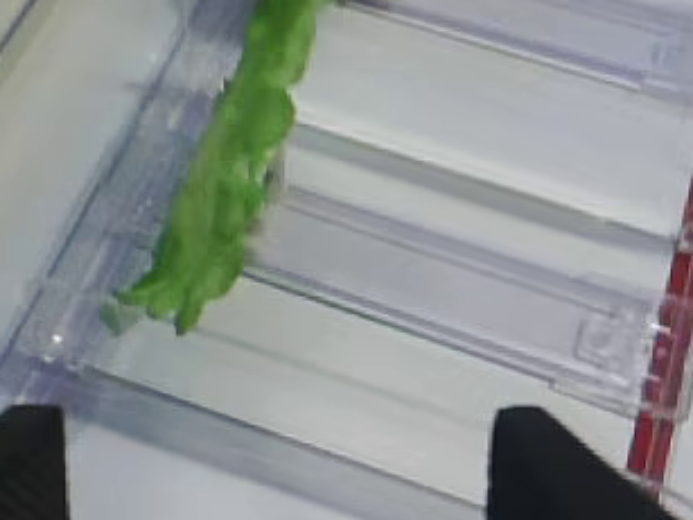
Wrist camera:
The distance from the camera to the point at (x=145, y=145) comes out to 0.36 metres.
Looking through the camera, the point at (x=628, y=484) is about 0.10 metres away.
Measured from the camera, the point at (x=5, y=102) is 0.36 metres away.
Between the point at (x=5, y=102) and the point at (x=303, y=322), the distance is 0.13 metres.
The point at (x=682, y=466) has a depth from the camera of 0.32 metres.
The estimated depth of the point at (x=565, y=154) from the camera is 0.37 metres.
